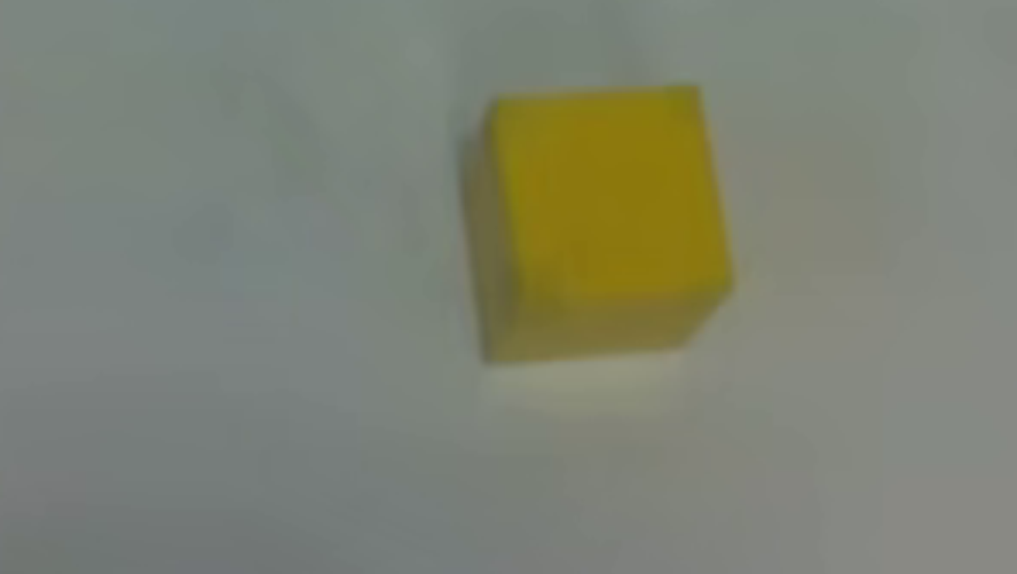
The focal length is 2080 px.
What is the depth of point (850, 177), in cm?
41.7
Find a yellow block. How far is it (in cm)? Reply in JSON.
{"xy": [599, 221], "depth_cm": 36.7}
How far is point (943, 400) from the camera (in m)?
0.399
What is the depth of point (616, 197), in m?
0.370
